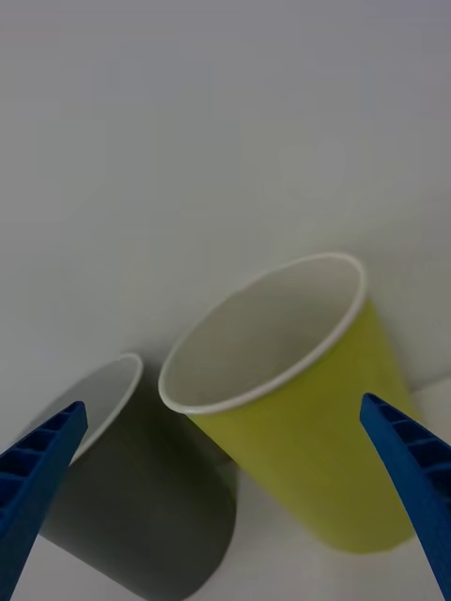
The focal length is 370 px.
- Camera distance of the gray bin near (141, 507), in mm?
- 361 mm
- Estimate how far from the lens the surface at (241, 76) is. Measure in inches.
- 13.2 in
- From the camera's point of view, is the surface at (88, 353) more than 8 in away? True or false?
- True
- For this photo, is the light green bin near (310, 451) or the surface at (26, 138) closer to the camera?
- The light green bin near (310, 451)
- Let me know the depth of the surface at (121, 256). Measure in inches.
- 16.4 in
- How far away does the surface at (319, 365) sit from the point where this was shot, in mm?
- 239 mm
